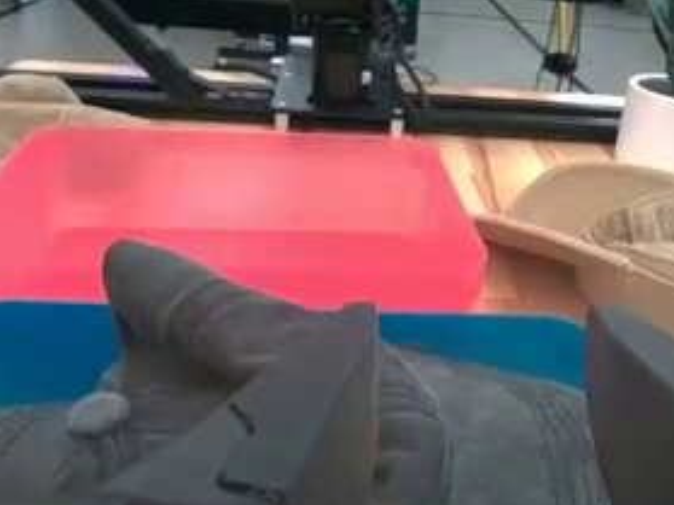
Input: Please compute the straight-line distance between the spot at pixel (312, 1) and the spot at pixel (213, 44). In inches, please. Round it.
Output: 14
Input: Tell me the distance from the viewpoint to the spot at pixel (213, 44). In inches, please. Round it.
Output: 40
Input: ok so the spot at pixel (481, 182) and the spot at pixel (365, 172), which one is further away from the camera in this shot
Output: spot at pixel (481, 182)
Input: Tell me the distance from the viewpoint to the spot at pixel (97, 199). In inches, please. Round it.
Output: 21
